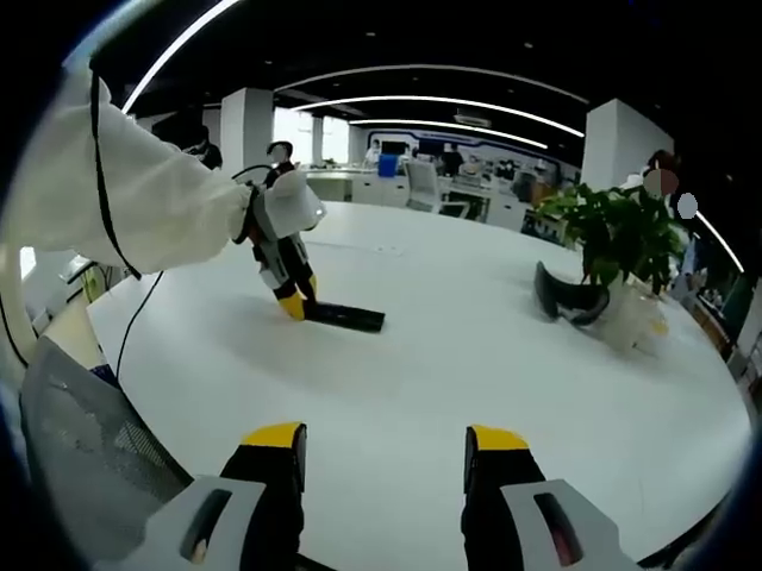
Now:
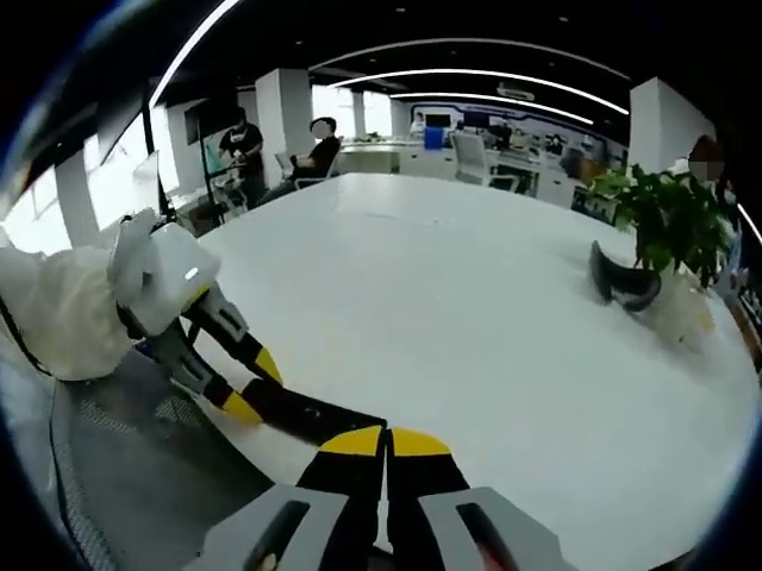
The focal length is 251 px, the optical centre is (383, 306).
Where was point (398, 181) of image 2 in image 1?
[350, 209]
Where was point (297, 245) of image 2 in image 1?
[248, 272]
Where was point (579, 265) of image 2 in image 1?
[525, 285]
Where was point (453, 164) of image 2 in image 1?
[404, 192]
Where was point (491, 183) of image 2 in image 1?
[441, 210]
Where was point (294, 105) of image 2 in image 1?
[256, 127]
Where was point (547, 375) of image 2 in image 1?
[496, 392]
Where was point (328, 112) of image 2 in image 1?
[286, 136]
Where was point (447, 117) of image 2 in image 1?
[402, 144]
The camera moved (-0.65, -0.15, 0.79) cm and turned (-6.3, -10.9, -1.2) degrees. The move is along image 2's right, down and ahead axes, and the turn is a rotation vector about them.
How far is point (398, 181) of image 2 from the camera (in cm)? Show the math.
Same point in image 1: (350, 209)
Lens distortion: too large to triangulate
Estimated depth: about 97.8 cm
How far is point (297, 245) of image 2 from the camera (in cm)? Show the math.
Same point in image 1: (248, 272)
Lens distortion: too large to triangulate
Estimated depth: about 50.9 cm
